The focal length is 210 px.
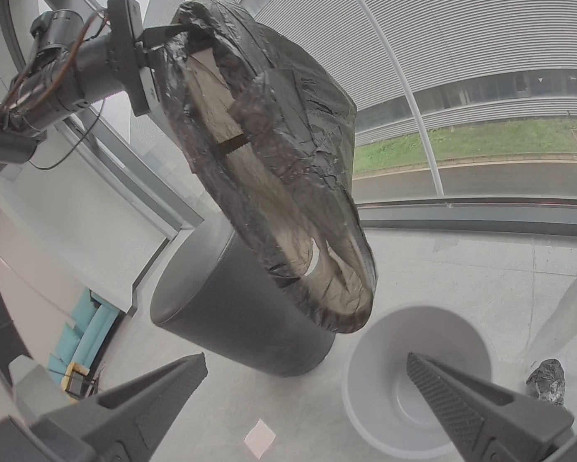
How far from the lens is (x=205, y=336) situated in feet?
1.275

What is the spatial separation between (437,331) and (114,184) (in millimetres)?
3979

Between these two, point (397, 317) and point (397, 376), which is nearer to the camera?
point (397, 317)

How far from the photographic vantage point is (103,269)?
8.741 feet

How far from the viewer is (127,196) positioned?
2.969 m

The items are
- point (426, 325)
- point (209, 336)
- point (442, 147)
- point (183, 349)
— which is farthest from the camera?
point (183, 349)

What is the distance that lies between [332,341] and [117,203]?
12.347 ft

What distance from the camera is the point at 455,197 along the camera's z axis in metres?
0.571

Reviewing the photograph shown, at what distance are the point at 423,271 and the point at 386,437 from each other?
47.1 cm

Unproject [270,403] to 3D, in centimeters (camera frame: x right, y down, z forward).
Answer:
(-6.6, 53.9, 55.9)

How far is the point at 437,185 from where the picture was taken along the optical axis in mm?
589

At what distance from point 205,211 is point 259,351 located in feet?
6.821

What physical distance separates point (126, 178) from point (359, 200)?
3.333m

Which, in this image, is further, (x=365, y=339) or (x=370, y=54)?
(x=370, y=54)

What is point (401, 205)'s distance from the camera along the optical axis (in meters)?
0.726

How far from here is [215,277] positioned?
1.194 feet

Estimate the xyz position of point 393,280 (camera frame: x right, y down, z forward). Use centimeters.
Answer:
(32.1, 14.7, 60.1)

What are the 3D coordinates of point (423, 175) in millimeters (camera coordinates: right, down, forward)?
(418, -182, 598)

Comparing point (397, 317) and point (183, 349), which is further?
point (183, 349)

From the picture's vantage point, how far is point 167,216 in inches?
128.00

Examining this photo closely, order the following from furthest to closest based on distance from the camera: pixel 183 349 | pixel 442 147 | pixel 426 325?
pixel 183 349 > pixel 442 147 > pixel 426 325

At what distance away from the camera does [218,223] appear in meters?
0.467

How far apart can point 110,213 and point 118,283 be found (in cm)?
108.4
